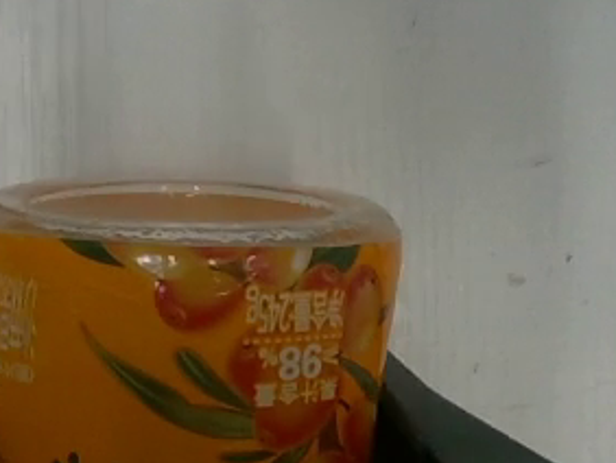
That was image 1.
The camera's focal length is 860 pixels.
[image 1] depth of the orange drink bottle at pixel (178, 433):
88 mm.
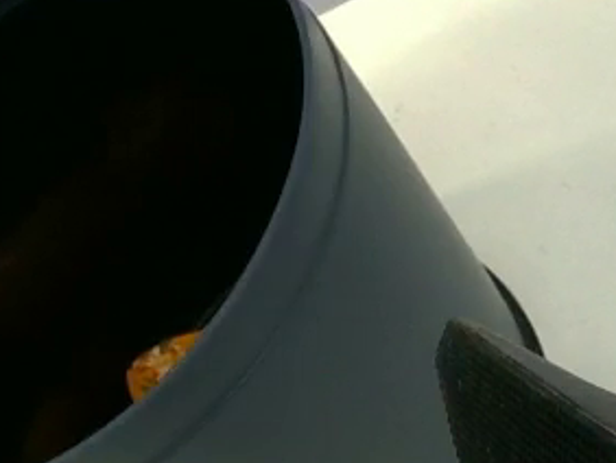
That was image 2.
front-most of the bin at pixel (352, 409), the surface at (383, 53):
The bin at pixel (352, 409).
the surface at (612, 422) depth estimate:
105 mm.
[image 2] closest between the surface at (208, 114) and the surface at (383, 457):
The surface at (383, 457).
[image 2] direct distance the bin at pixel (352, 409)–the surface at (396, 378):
24 mm.
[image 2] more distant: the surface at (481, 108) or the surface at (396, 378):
The surface at (481, 108).
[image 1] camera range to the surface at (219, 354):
88 mm.
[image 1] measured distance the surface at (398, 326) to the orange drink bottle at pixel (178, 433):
90 mm.
